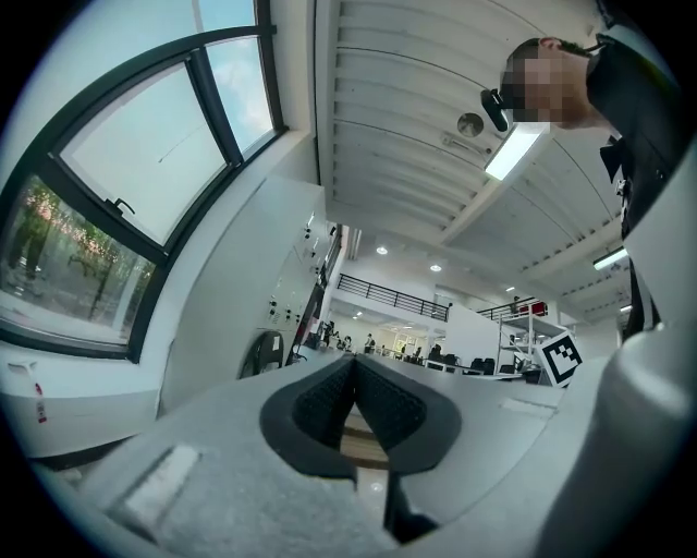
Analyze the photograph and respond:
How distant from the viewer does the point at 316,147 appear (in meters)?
1.468

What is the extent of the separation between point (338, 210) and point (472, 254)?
7.248 feet

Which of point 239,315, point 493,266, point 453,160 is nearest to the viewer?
point 239,315

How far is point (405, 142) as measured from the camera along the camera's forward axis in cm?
131.8

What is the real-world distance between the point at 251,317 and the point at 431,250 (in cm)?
245.2

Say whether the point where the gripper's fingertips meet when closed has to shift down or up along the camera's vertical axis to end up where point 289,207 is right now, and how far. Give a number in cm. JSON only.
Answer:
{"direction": "up", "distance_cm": 43.0}

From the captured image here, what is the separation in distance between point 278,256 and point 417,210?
2.022m

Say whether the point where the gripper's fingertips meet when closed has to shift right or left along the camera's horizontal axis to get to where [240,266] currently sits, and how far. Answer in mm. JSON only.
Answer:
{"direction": "left", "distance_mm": 546}

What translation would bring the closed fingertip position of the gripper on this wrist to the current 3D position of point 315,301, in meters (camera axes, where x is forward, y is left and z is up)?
(2.266, 0.520, -0.352)

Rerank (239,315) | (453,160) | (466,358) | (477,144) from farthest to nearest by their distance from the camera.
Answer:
(466,358) > (453,160) > (477,144) > (239,315)

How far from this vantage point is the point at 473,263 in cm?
225.5

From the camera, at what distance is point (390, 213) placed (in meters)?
2.318

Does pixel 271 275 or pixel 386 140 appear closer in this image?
pixel 271 275

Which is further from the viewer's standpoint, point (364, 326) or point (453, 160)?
point (364, 326)

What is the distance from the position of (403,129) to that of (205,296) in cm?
198.1

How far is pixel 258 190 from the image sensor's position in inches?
35.50

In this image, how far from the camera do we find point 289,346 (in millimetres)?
1314

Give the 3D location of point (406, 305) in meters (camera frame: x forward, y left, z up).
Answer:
(5.767, -2.075, -1.164)

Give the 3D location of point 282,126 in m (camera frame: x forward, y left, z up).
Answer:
(1.167, 0.630, 1.376)

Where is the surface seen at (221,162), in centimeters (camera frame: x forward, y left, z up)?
(81.7, 87.0, 75.4)

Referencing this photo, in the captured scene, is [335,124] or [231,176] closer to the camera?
[231,176]

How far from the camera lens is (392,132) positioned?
4.163 ft

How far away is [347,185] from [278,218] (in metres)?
1.581

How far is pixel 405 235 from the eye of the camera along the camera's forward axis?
7.427ft

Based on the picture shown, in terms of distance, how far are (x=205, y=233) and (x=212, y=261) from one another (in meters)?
0.222

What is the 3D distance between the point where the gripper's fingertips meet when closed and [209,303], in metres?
0.865

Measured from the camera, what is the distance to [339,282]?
5.953 meters
